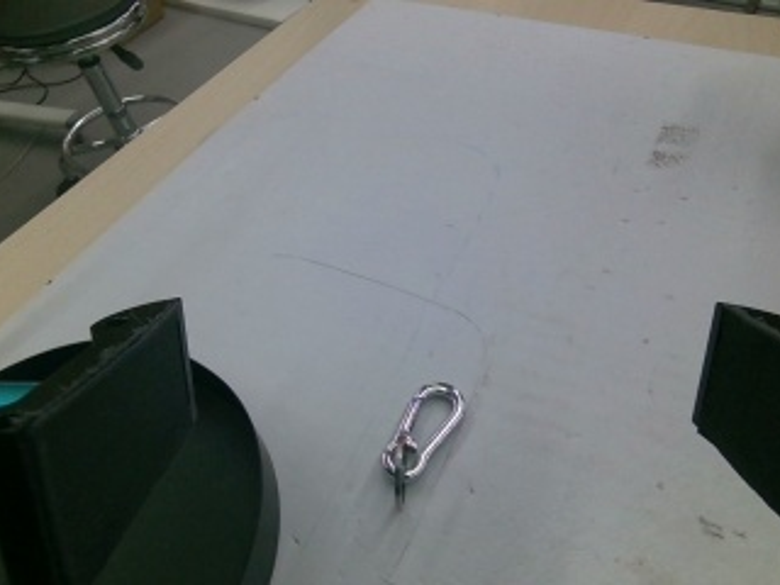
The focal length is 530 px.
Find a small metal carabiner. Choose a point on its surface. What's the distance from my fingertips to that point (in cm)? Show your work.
Where the fingertips would meet: pixel (438, 322), depth ~ 11.2 cm
Small metal carabiner: pixel (403, 444), depth ~ 21.6 cm
Ahead = object depth - fingertip depth = 21.6 - 11.2 = 10.4 cm
Right of the fingertips ~ -0.4 cm
Down from the fingertips ~ 5.7 cm
Total distance = sqrt(ahead**2 + right**2 + down**2) = sqrt(10.4**2 + (-0.4)**2 + 5.7**2) = 11.9 cm
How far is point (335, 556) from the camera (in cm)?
19.5
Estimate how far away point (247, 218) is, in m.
0.32
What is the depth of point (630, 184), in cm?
32.0
